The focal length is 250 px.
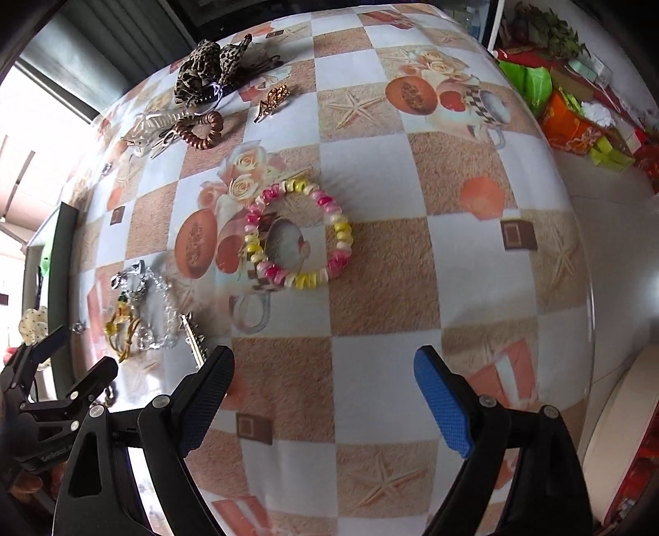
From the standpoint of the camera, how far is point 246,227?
5.94 inches

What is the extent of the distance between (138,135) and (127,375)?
24.2 centimetres

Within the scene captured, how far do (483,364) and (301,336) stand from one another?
0.106m

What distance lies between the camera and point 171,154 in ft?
0.631

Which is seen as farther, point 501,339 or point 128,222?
point 128,222

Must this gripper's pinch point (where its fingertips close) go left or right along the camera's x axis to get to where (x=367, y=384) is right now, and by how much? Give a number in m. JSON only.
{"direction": "right", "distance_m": 0.023}

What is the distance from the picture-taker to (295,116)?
0.556 ft

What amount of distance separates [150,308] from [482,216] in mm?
241

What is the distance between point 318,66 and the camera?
178 mm

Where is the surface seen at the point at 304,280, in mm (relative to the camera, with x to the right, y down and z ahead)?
(-10, -1, 140)

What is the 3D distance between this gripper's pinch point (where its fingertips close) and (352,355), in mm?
16

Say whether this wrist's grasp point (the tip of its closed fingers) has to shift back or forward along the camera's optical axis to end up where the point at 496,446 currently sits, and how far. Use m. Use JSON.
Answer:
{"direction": "back", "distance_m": 0.082}

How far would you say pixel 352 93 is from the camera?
0.163 meters

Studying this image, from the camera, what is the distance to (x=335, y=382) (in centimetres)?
13.3

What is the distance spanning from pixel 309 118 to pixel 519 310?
0.195m

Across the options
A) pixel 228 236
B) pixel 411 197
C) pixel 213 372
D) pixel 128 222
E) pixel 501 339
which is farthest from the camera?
pixel 128 222

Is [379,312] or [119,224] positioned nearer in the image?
[379,312]

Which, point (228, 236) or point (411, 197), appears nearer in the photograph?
point (411, 197)

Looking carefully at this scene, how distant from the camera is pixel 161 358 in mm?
157

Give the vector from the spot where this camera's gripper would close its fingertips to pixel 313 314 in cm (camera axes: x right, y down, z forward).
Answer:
(-0.6, -1.8, 1.2)

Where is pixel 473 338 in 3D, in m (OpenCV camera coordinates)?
(0.082, 0.031, 0.119)

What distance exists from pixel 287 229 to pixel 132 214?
17.0cm

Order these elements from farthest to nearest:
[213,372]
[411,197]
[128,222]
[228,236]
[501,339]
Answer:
[128,222] > [228,236] > [411,197] > [501,339] > [213,372]

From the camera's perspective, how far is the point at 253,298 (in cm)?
15.0

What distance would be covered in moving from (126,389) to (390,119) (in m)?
0.310

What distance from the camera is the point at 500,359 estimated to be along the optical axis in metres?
0.112

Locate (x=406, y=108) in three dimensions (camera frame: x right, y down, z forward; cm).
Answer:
(6.2, -12.9, 14.9)
